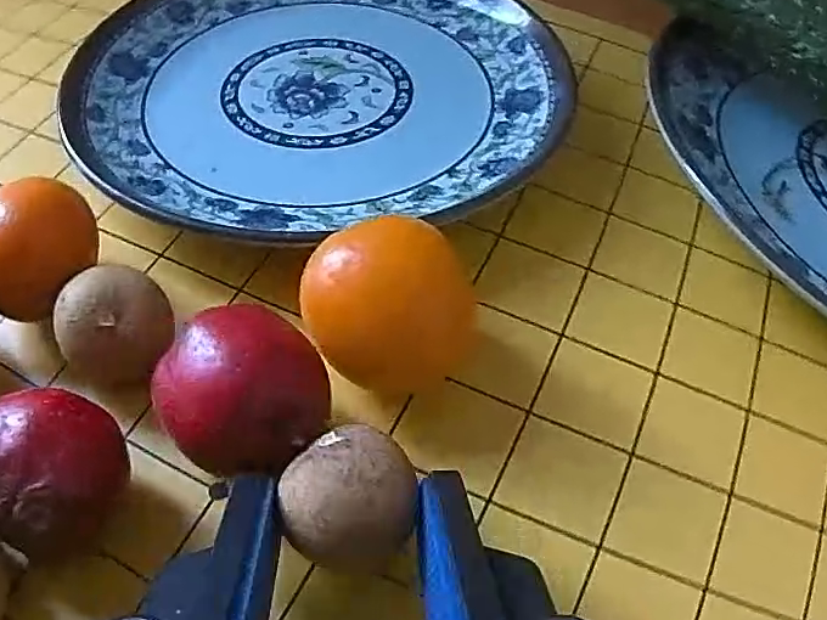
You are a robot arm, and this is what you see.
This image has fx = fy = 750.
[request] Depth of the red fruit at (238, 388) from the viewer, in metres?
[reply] 0.122 metres.
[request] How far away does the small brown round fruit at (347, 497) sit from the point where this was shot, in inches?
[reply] 4.3 inches.
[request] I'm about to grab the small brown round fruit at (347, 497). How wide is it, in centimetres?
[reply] 2.1 centimetres.
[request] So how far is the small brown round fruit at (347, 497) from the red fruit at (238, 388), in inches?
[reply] 1.1 inches.
